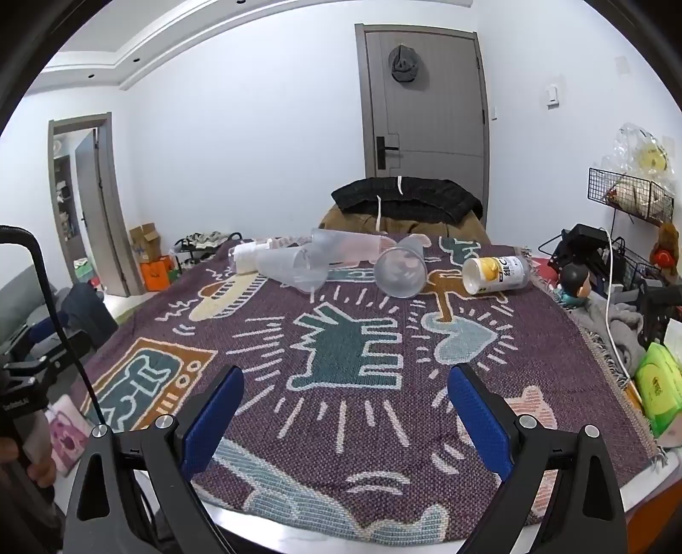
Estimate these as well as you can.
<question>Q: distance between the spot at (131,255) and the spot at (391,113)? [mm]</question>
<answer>2808 millimetres</answer>
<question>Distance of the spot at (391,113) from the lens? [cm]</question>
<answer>145.7 centimetres</answer>
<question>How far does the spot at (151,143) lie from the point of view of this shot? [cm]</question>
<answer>168.9 centimetres</answer>
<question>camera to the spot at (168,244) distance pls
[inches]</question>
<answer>86.6 inches</answer>
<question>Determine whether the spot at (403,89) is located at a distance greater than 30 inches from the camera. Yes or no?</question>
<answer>Yes</answer>
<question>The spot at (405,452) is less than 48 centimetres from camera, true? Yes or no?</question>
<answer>Yes</answer>
